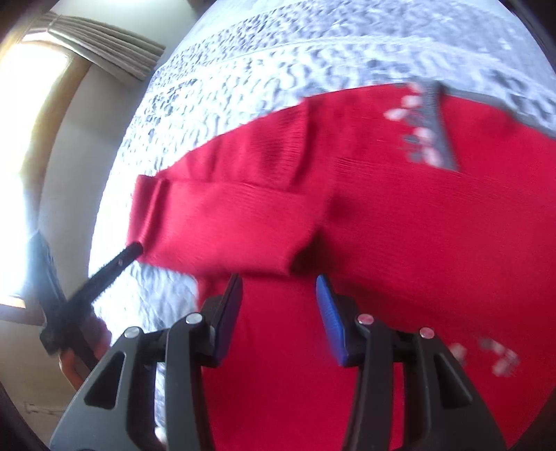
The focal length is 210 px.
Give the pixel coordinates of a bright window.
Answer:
(21, 138)

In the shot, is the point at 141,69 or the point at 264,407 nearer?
the point at 264,407

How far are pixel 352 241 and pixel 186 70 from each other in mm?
428

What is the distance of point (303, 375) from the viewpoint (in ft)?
0.40

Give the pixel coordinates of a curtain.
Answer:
(104, 45)

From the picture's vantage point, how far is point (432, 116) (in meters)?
0.11

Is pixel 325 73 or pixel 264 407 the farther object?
pixel 325 73

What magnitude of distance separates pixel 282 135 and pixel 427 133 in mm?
113

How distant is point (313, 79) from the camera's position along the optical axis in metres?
0.16

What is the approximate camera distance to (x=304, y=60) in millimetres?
171

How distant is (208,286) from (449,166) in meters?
0.21

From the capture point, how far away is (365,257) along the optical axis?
120mm

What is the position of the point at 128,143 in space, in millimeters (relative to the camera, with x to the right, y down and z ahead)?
(-360, -202, 384)

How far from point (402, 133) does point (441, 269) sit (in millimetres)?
90

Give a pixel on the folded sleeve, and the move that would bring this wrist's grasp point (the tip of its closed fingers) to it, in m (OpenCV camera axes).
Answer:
(215, 222), offset (-0.054, -0.041, 0.045)

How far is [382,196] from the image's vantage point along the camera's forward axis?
0.12 metres

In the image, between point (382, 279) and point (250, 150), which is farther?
point (250, 150)

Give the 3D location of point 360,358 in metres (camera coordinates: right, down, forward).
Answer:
(0.029, 0.047, 0.063)

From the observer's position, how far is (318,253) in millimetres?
137

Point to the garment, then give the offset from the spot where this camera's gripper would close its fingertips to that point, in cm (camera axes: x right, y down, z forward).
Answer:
[399, 226], offset (7.0, -3.8, -1.7)

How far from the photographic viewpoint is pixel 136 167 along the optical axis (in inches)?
12.72
